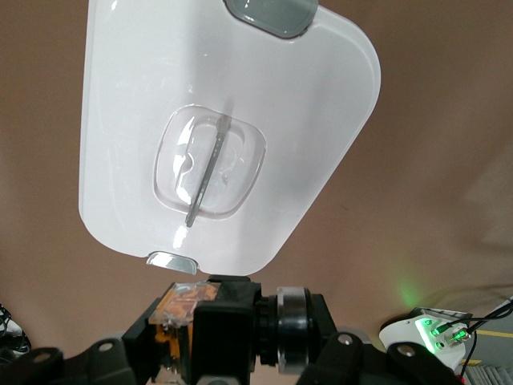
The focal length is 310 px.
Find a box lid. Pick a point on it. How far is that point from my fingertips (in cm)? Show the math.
Where the fingertips would meet: pixel (237, 306), depth: about 16.4 cm
Box lid: pixel (241, 72), depth: about 24.5 cm
Ahead = object depth - fingertip depth = 24.5 - 16.4 = 8.1 cm
Right of the fingertips: about -0.2 cm
Down from the fingertips: about -15.6 cm
Distance = sqrt(ahead^2 + right^2 + down^2) = sqrt(8.1^2 + (-0.2)^2 + (-15.6)^2) = 17.6 cm
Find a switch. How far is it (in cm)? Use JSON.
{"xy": [212, 168], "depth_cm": 28.9}
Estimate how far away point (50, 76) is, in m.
0.40
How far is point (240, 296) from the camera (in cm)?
13.6
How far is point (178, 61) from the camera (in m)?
0.24
